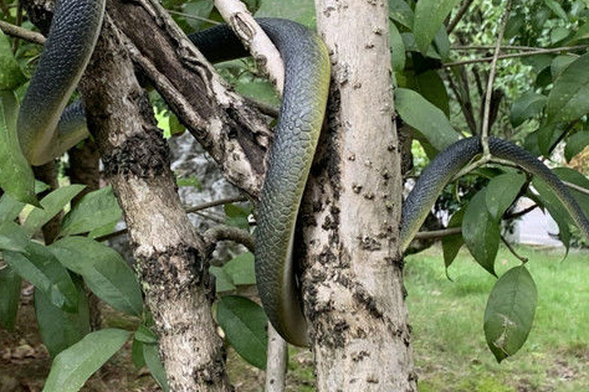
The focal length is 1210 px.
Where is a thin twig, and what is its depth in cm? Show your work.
Location: (511, 56)
Edge pixels: (442, 65), (577, 47)
Span in the image = √((577 − 442)² + (65 − 47)²) = 136 px
Actual span ≈ 11.8 cm
Distance = focal length × actual span ÷ span in the image = 1210 × 11.8 ÷ 136 = 105.0 cm
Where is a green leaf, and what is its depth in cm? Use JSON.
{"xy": [0, 142], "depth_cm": 83.0}
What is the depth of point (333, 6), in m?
0.777
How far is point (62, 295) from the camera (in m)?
0.939
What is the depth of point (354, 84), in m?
0.766
